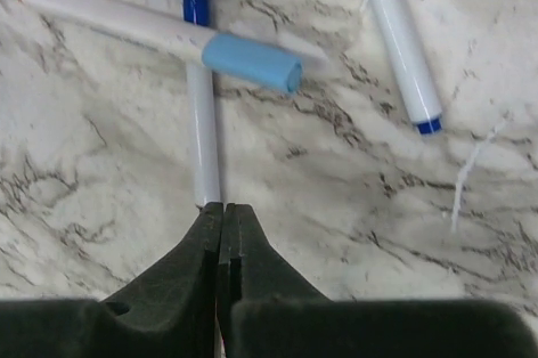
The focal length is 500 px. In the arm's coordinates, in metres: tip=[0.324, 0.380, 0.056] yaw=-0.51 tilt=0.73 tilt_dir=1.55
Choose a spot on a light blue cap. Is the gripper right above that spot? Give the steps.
Light blue cap: at (249, 59)
Going straight down, the gripper lands at: (272, 176)
Offset right in the image ≈ 0.002 m
Offset up in the image ≈ 0.044 m
Image right, in the arm's axes = (cos(yaw), sin(yaw)) = (cos(-0.51), sin(-0.51)) = (0.873, -0.488)
Image up, in the arm's axes = (-sin(yaw), cos(yaw)) = (0.488, 0.873)
Move = offset right · image right + offset up · image up = 0.002 · (0.873, -0.488) + 0.044 · (0.488, 0.873) = (0.023, 0.037) m
Target = tip + move = (0.324, 0.380) + (0.023, 0.037) = (0.347, 0.417) m
Length of the move = √(0.023² + 0.037²) = 0.044 m
Lined up (within 0.02 m)? 0.044 ≥ 0.02, so no
